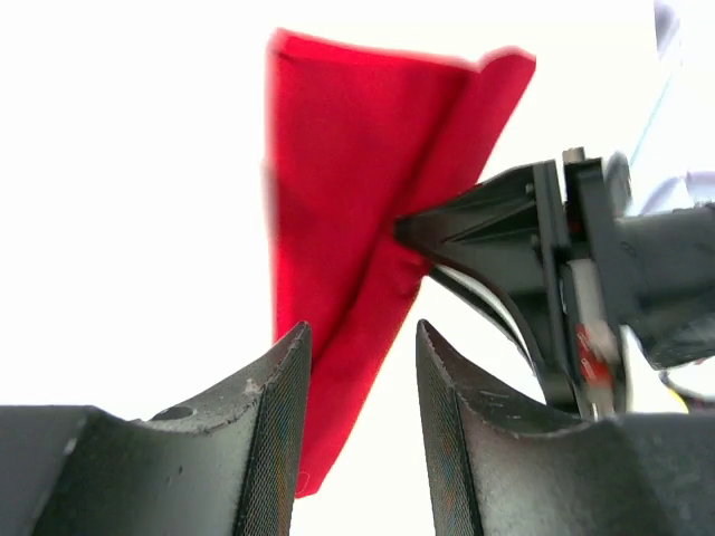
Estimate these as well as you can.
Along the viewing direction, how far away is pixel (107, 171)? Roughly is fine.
~15 cm
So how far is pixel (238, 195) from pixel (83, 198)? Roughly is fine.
~6 cm
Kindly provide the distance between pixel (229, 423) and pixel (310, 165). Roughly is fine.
~16 cm
